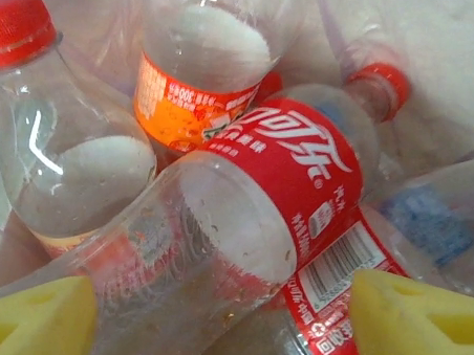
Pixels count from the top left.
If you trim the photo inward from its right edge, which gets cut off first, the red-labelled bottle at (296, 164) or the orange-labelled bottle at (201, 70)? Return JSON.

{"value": "the red-labelled bottle"}

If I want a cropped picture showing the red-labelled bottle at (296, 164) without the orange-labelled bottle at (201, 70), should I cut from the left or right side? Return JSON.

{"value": "left"}

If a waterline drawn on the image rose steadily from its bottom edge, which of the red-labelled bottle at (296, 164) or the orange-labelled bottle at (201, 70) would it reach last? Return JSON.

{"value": "the orange-labelled bottle"}

